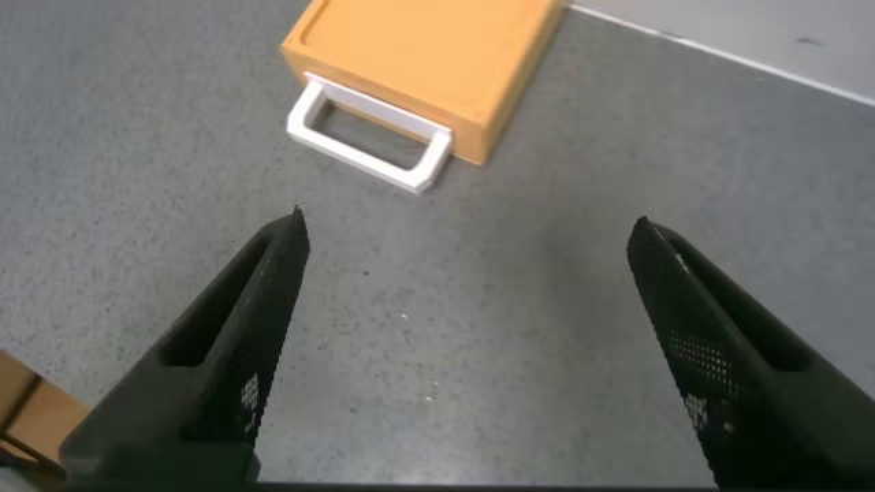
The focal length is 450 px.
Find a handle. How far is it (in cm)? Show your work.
Pixel: (323, 90)
Edges: (355, 166), (381, 101)
Apparent size = sqrt((381 - 355)**2 + (166 - 101)**2) = 70 px
Real size ~ 6.1 cm
Depth = focal length * real size / apparent size = 450 * 6.1 / 70 = 39.2 cm
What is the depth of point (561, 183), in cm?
40.6
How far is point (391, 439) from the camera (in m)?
0.358
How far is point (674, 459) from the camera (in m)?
0.335
